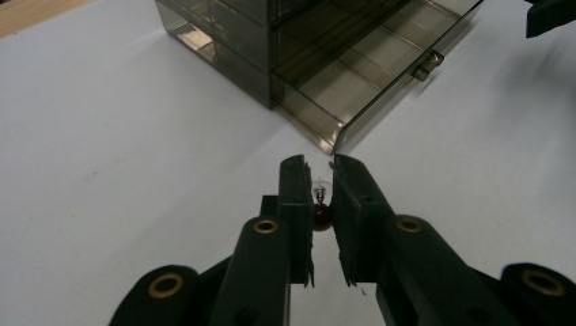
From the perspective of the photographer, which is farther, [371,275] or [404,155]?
[404,155]

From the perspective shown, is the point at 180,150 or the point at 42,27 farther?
the point at 42,27

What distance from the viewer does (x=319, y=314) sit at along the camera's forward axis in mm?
155

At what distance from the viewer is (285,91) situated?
0.670 ft

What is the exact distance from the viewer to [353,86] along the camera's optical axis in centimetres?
24.1

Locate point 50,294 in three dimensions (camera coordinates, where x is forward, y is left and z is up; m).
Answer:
(0.154, 0.125, -0.069)

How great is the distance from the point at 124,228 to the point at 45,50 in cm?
18.8

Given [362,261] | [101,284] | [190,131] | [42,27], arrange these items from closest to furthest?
[362,261] < [101,284] < [190,131] < [42,27]

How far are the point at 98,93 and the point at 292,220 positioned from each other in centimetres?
22.2

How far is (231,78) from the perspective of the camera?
232 mm

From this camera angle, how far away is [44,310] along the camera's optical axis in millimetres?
150

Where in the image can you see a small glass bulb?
(321, 197)

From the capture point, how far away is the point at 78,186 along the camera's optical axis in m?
0.186

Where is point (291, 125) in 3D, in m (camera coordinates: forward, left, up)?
(0.219, -0.002, 0.028)

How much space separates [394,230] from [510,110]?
0.778ft

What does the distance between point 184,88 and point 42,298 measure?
15.9 centimetres

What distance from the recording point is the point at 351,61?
0.255m

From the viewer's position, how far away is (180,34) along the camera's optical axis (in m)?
0.247
